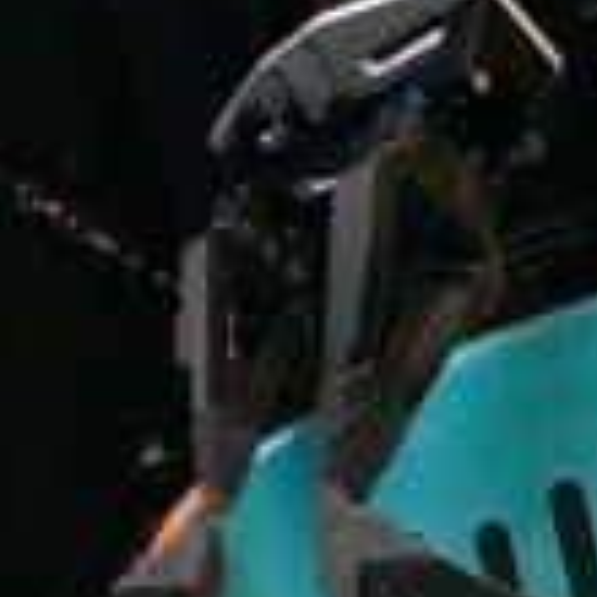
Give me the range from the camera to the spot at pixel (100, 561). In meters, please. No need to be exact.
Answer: 0.57 m.
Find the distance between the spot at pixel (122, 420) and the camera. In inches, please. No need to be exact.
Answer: 25 in.
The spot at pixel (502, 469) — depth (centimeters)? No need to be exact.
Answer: 36 cm.
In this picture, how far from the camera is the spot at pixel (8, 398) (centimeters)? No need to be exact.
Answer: 55 cm.
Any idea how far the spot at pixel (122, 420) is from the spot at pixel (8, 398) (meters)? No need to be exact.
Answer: 0.11 m.
